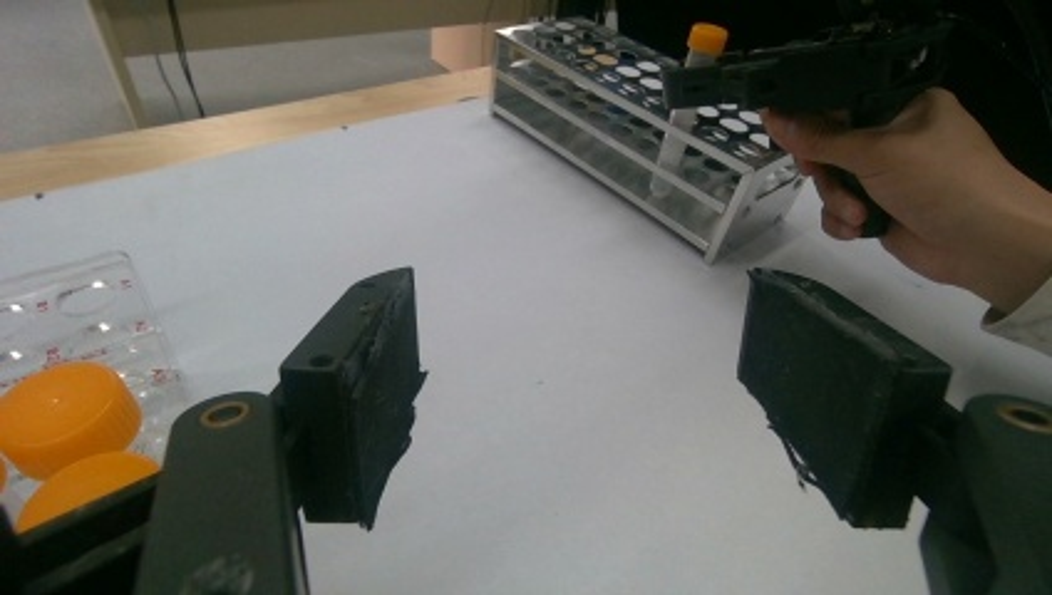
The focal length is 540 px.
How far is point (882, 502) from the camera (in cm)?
7.4
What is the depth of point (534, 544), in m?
0.214
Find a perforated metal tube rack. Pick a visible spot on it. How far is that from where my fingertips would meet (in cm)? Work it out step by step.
Where the fingertips would meet: pixel (573, 307), depth: about 11.2 cm
Perforated metal tube rack: pixel (574, 75), depth: about 39.1 cm
Forward = object depth - fingertip depth = 39.1 - 11.2 = 27.9 cm
Right of the fingertips: about 2.6 cm
Down from the fingertips: about -16.3 cm
Distance = sqrt(forward^2 + right^2 + down^2) = sqrt(27.9^2 + 2.6^2 + (-16.3)^2) = 32.4 cm
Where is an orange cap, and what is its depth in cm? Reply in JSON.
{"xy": [70, 415], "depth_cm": 9.9}
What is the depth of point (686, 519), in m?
0.230
